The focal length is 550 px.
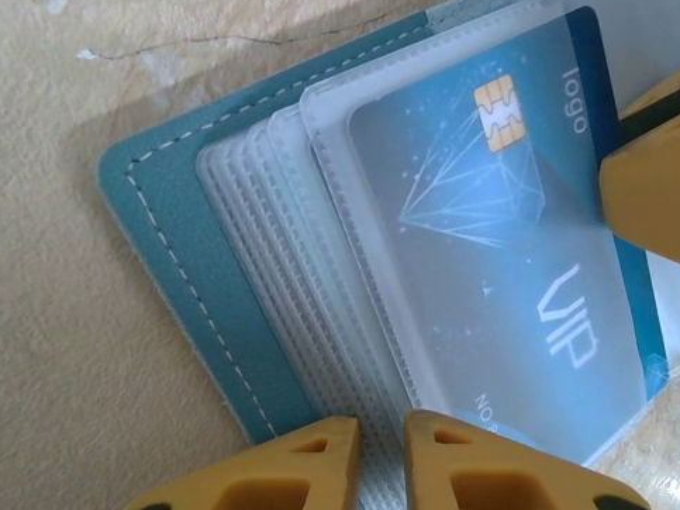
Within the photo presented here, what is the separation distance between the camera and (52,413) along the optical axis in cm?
7.9

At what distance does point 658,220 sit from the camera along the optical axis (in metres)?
0.092

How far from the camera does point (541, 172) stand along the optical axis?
0.311 feet

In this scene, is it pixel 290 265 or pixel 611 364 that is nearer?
pixel 290 265

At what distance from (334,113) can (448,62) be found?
21 millimetres

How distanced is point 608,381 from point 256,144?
86 millimetres

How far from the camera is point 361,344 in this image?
0.086m

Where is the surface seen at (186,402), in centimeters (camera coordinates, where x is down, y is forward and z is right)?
(2.3, 8.7, -2.4)

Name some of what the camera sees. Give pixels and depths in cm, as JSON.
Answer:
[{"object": "counter", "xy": [68, 71], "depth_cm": 7.4}, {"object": "blue credit card", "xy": [518, 268], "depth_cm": 9.5}, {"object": "card holder", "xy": [173, 240], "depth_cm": 8.0}]

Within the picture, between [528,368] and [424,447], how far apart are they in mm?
33

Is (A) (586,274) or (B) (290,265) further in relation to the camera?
(A) (586,274)

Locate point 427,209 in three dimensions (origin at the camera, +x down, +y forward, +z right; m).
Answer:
(-0.007, 0.085, 0.014)

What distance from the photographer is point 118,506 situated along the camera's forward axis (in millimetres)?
85

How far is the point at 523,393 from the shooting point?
10.0 cm

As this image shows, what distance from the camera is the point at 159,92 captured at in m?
0.080

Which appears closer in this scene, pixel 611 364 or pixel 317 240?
pixel 317 240

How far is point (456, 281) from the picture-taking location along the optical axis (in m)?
0.090

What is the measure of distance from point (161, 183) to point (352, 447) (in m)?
0.047
